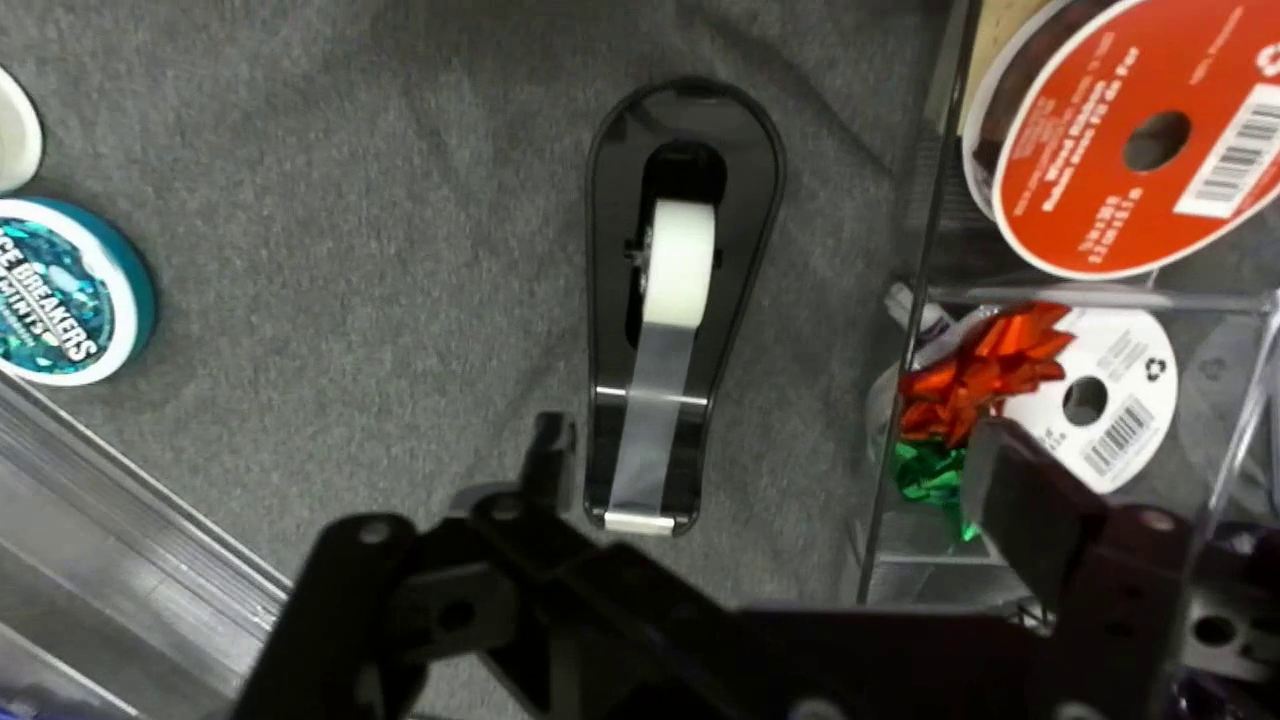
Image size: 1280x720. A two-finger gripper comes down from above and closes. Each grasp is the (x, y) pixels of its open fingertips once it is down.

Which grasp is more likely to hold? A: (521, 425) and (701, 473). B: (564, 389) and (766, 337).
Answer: B

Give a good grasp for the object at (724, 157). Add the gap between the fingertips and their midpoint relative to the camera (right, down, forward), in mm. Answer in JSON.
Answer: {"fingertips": [[559, 286], [764, 321]], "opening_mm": 78, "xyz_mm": [8, -23, 273]}

